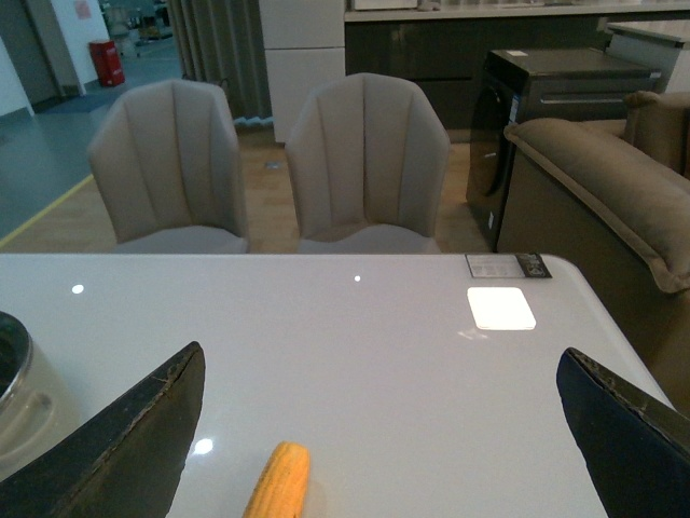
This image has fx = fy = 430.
estimated depth of the point at <560, 264> (m): 0.783
estimated depth of the point at <300, 410> (m): 0.518
measured distance the point at <300, 410> to the point at <22, 420> (m): 0.274
estimated depth of the point at <22, 420> (m): 0.370
nearest to cam (the point at <662, 278>|the point at <169, 448>): point at <169, 448>
